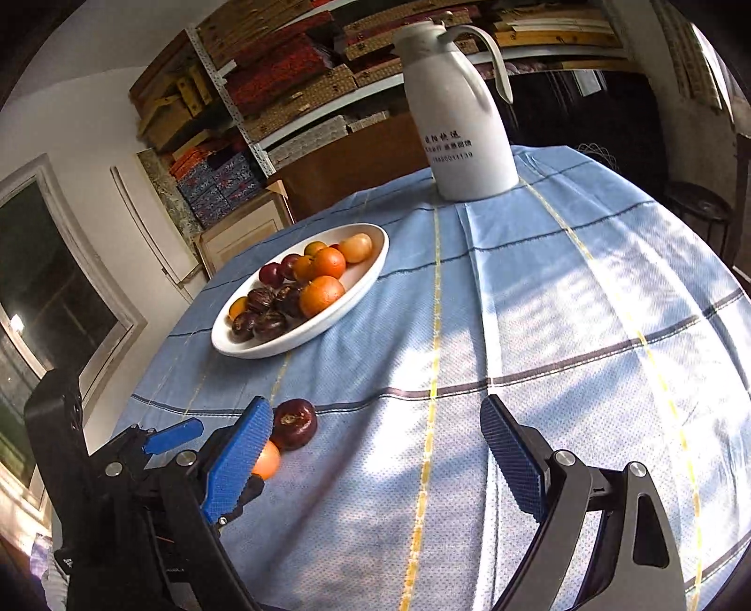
[request] Now determine: the dark round fruit at pixel x=295, y=421 or the white bowl at pixel x=317, y=325, which is farther from the camera?
[reply] the white bowl
[request] What's the depth to the small orange at pixel x=324, y=289?
[reply] about 26.6 cm
[request] Can you estimate how far the white bowl at pixel x=317, y=325 is from the white thermos jug at pixel x=455, y=113?
[reply] about 33.6 cm
